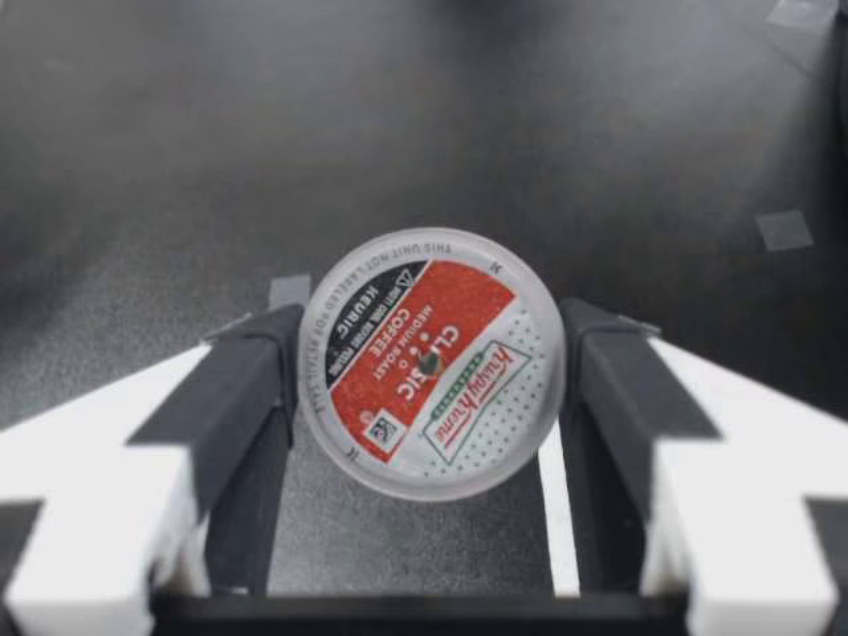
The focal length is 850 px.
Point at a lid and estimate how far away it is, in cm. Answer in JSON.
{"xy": [431, 358], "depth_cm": 11.7}
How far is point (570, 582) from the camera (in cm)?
29.0
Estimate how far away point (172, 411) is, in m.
0.080
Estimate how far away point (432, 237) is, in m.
0.118
